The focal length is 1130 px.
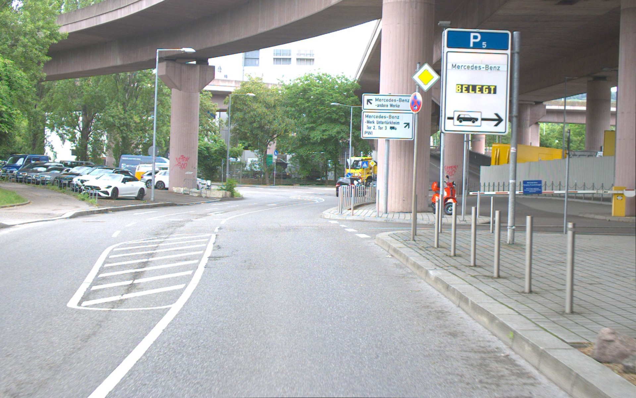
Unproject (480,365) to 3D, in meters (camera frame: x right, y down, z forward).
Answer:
(1.37, 1.41, 9.43)

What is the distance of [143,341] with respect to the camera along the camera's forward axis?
34.7 ft

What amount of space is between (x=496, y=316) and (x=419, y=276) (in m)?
5.98

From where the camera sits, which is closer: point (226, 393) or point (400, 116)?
point (226, 393)

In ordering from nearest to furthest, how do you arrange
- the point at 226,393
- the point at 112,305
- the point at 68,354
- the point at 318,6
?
the point at 226,393 < the point at 68,354 < the point at 112,305 < the point at 318,6

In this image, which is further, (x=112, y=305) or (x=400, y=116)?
(x=400, y=116)

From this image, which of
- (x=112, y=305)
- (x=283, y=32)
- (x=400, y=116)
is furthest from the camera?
(x=283, y=32)

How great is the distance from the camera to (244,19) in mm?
68444

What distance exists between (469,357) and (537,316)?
5.54ft

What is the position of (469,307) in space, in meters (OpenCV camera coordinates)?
(1.78, 1.30, 13.13)

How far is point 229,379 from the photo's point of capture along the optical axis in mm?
8617

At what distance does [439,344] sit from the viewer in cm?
1064

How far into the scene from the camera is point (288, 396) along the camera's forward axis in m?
8.01

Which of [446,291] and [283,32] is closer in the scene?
[446,291]

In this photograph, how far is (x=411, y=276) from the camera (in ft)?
57.7

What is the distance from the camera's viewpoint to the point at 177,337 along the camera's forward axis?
10.9m

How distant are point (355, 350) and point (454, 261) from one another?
27.8ft

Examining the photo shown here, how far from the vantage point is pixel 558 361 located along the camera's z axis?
28.3 feet

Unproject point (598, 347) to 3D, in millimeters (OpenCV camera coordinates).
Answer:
(2308, 1233, 9277)

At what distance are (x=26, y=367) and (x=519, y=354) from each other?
420cm

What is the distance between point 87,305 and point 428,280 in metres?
5.67

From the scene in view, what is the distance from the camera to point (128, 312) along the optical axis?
12875mm

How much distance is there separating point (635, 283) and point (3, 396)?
9.89 meters
